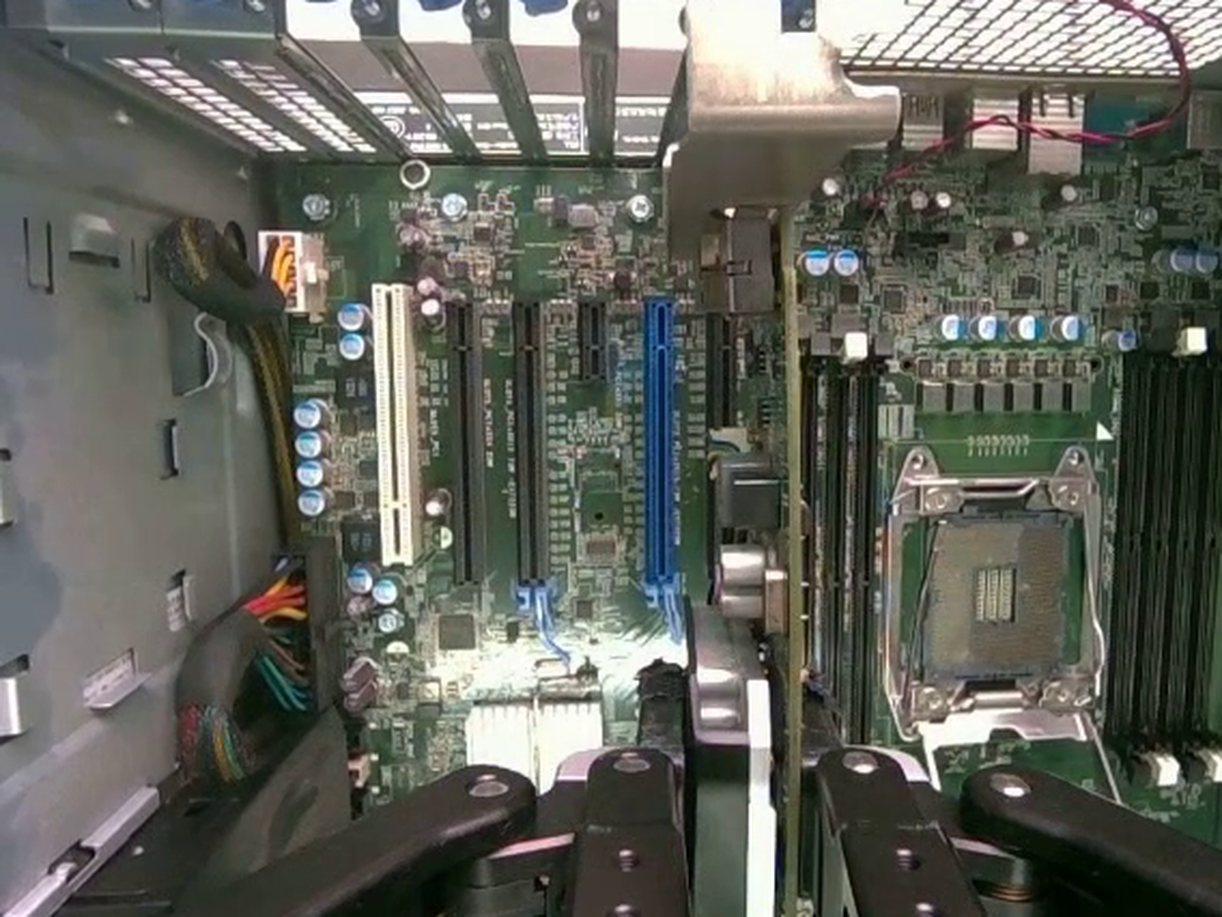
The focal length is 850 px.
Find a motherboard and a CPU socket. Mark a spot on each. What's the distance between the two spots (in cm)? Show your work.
Motherboard: at (584, 293), depth ≈ 27.0 cm
CPU socket: at (1001, 586), depth ≈ 29.1 cm
Difference in the image plane ≈ 17.1 cm
Depth difference = 29.1 − 27.0 = 2.1 cm
Distance = √(difference in the image plane² + depth difference²) = √(17.1² + 2.1²) = 17.2 cm
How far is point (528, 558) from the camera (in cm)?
27.3
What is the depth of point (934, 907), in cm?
7.5
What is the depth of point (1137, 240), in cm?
28.5
